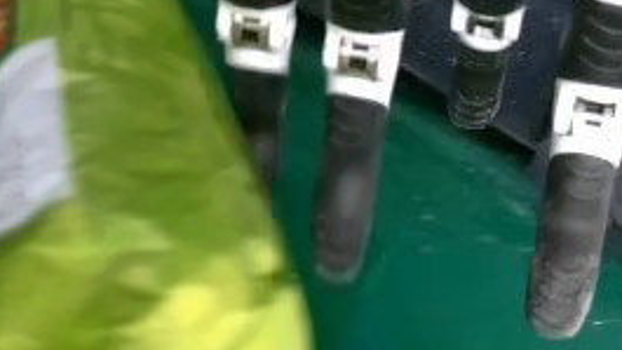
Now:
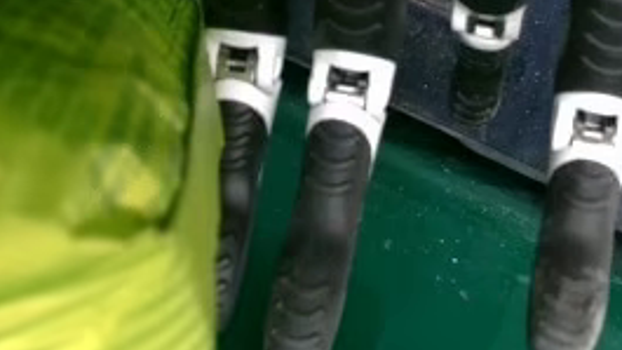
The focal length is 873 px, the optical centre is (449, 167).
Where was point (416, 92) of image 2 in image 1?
[421, 60]
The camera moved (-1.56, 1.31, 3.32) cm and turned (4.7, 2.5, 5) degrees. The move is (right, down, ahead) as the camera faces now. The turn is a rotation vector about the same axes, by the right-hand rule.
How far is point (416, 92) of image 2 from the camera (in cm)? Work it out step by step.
Match in image 1: (421, 60)
Lens distortion: small
Corrected for the turn = (421, 60) rotated by (-4.7, -2.5, -5) degrees = (377, 136)
Shift in y = 136 − 92 = 44 px
Pixels from centre = 136 − 167 = -31 px
Depth = (focal length × move down − pixels from centre × move ahead) ÷ shift = (873 × 1.31 − (-31) × 3.32) ÷ 44 = (1143.63 − (-102.92)) ÷ 44 = 1246.55 ÷ 44 = 28.3 cm
